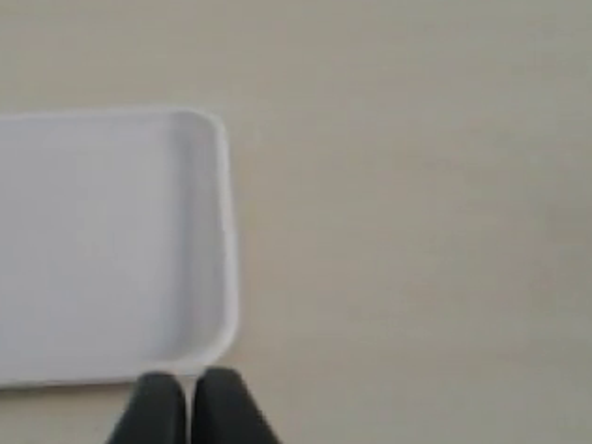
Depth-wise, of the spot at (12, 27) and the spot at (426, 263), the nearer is the spot at (426, 263).
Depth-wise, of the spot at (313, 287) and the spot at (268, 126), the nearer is the spot at (313, 287).
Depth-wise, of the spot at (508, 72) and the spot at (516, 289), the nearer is the spot at (516, 289).
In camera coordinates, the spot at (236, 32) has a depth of 0.59 m.
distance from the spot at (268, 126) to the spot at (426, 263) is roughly 0.13 m
